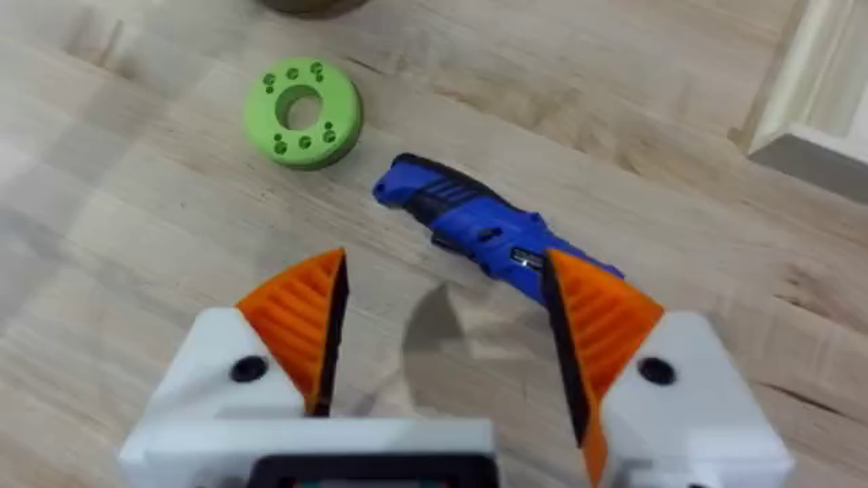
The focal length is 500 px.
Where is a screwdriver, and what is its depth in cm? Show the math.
Pixel: (468, 231)
Opposite edges: (478, 265), (513, 206)
Apparent size = sqrt((513 - 478)^2 + (265 - 206)^2) = 69 px
True size ≈ 4.8 cm
Distance from the camera = focal length * true size / apparent size = 500 * 4.8 / 69 = 34.8 cm
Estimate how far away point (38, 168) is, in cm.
41.4
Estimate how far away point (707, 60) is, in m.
0.38
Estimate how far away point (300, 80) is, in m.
0.38
